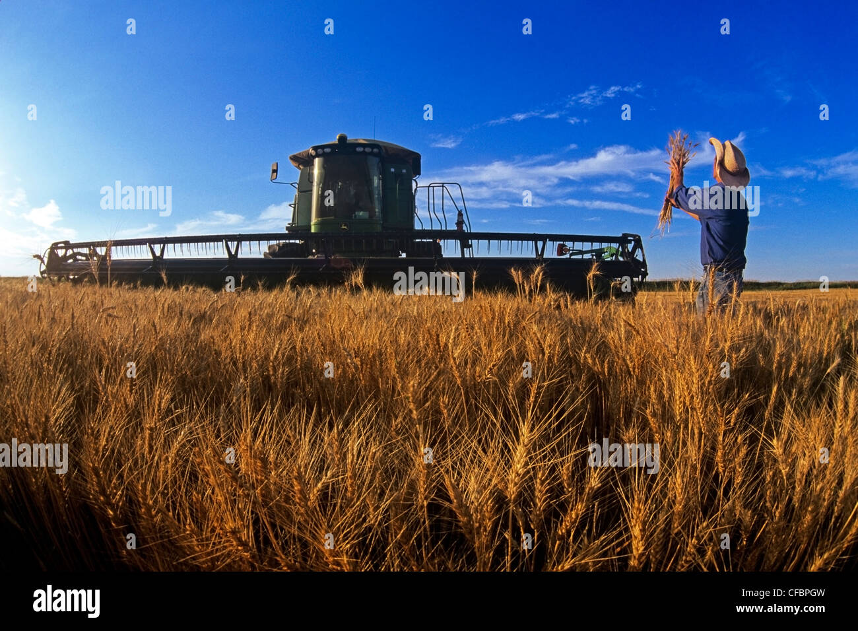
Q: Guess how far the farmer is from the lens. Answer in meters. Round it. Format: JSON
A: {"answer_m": 3.7}
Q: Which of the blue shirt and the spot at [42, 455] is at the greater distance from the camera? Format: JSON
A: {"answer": "blue shirt"}
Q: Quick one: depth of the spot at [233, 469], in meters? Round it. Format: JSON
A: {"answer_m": 1.5}
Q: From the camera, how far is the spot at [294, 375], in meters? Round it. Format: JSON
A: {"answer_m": 2.2}
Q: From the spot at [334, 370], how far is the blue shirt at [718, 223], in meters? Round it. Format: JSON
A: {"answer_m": 3.0}
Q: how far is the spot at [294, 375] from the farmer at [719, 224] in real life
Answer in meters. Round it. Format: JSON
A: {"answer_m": 3.2}
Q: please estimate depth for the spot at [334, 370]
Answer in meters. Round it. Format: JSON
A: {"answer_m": 2.2}
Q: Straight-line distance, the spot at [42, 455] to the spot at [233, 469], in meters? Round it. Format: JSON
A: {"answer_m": 0.7}
